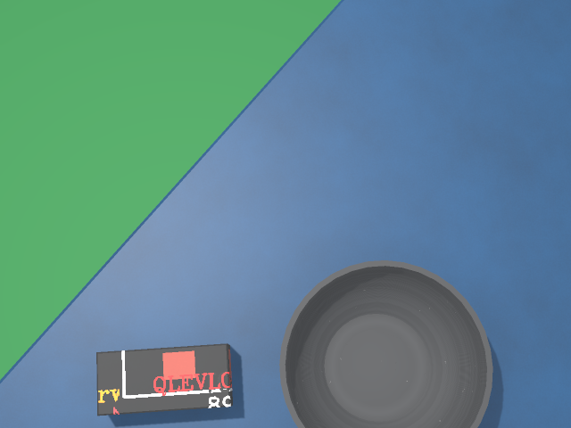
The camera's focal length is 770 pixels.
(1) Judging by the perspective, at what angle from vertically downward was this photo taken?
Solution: 12 deg.
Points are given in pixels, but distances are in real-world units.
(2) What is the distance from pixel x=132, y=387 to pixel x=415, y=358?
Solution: 15.7 cm.
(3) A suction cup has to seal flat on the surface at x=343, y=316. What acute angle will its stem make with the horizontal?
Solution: 53 deg.
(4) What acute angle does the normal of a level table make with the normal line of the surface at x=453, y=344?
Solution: 51 deg.
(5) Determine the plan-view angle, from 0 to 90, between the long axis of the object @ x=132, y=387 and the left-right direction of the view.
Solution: 4 deg.
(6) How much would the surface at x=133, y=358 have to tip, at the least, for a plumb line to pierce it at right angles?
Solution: 0 deg.
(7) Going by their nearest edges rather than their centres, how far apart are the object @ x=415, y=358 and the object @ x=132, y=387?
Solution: 2.9 cm.
